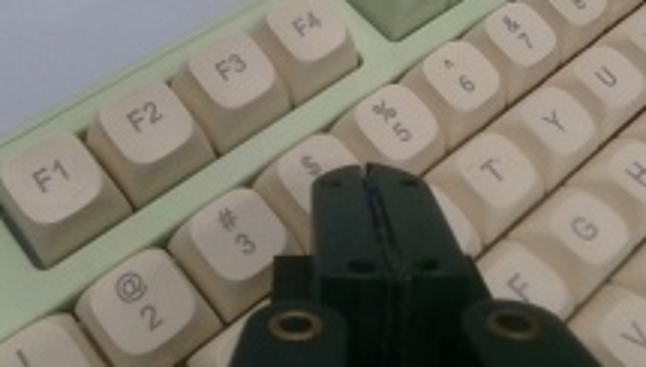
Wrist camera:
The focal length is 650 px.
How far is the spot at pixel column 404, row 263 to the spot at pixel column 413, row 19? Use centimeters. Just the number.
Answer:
8.3
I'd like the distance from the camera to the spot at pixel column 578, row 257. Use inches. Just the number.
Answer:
4.7
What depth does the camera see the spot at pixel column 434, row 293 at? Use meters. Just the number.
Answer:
0.074
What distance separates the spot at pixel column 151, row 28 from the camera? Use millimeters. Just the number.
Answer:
177
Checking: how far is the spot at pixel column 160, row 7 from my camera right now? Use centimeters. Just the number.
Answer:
18.2
